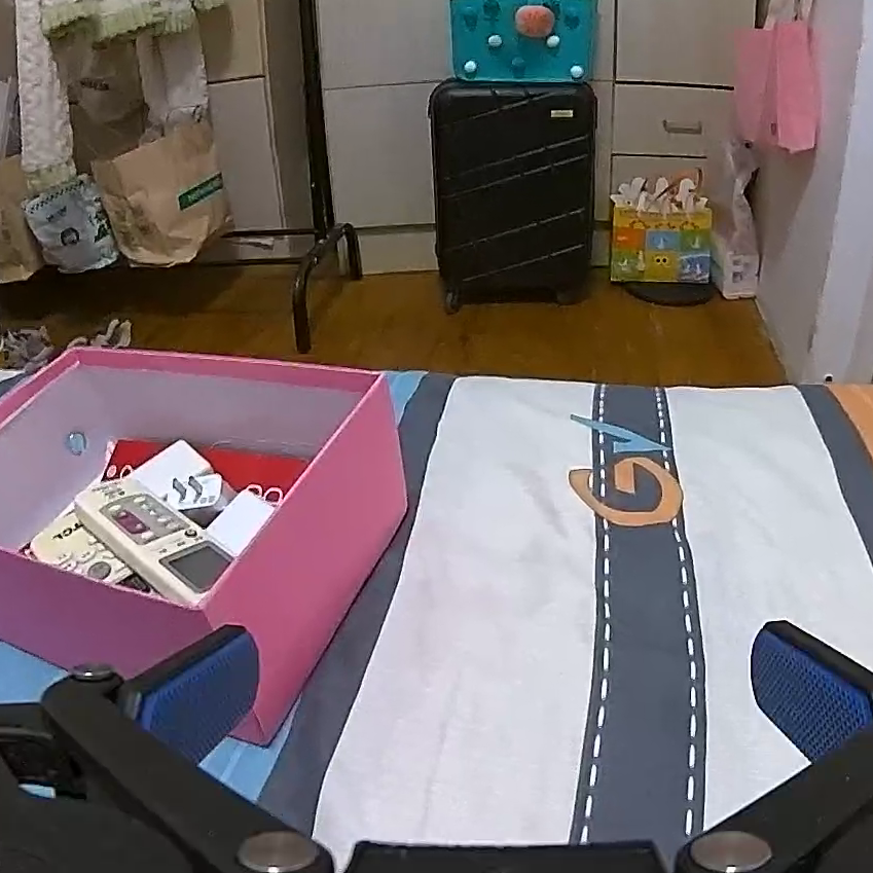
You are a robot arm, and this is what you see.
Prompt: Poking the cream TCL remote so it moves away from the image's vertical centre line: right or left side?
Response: Right.

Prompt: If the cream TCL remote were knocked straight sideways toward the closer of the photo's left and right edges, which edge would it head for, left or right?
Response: Left.

